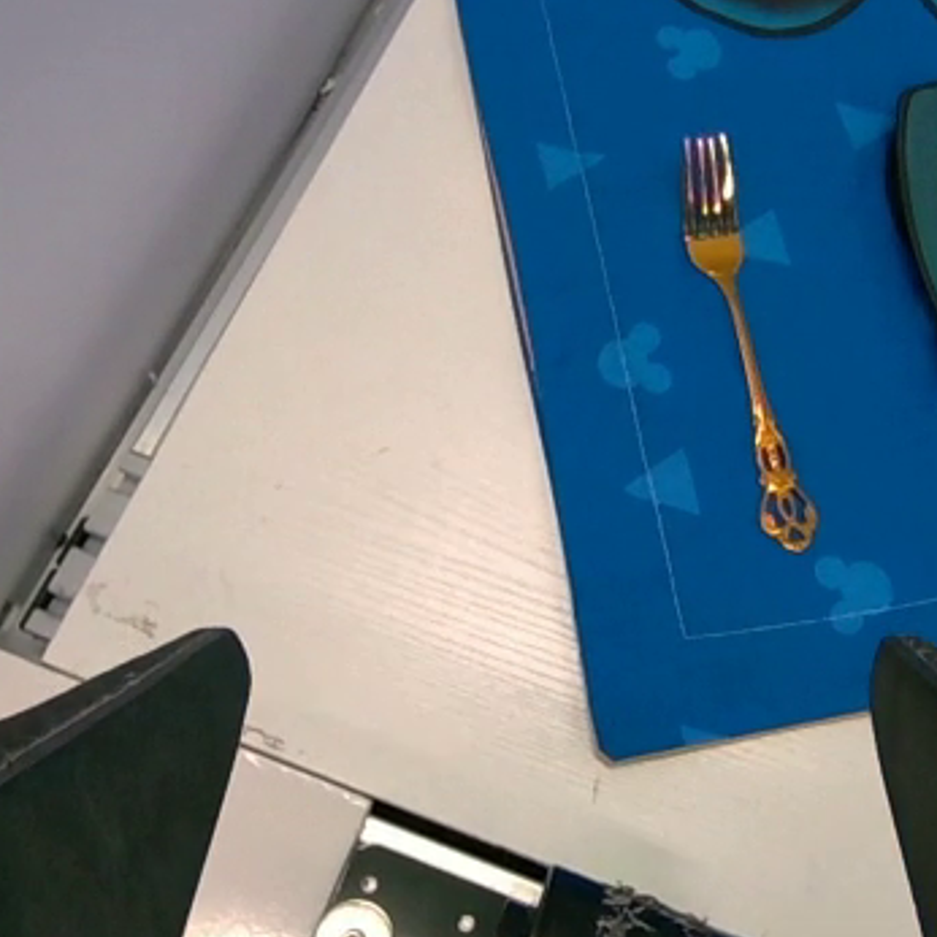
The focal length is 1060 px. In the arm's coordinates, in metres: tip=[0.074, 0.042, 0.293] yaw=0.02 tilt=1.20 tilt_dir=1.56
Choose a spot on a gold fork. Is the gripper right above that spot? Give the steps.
Gold fork: pixel (708, 174)
Spot straight below the gripper: (520, 793)
Offset right in the picture ~ 0.082 m
Offset up in the picture ~ 0.290 m
Picture right, in the arm's axes = (cos(yaw), sin(yaw)) = (cos(0.02), sin(0.02)) = (1.000, 0.020)
Picture up, in the arm's axes = (-sin(yaw), cos(yaw)) = (-0.020, 1.000)
Move = offset right * picture right + offset up * picture up = 0.082 * (1.000, 0.020) + 0.290 * (-0.020, 1.000) = (0.076, 0.292) m
Target = tip + move = (0.074, 0.042) + (0.076, 0.292) = (0.150, 0.334) m
Distance to move = sqrt(0.076**2 + 0.292**2) = 0.302 m
Lined up (within 0.02 m)? 0.302 >= 0.02, so no
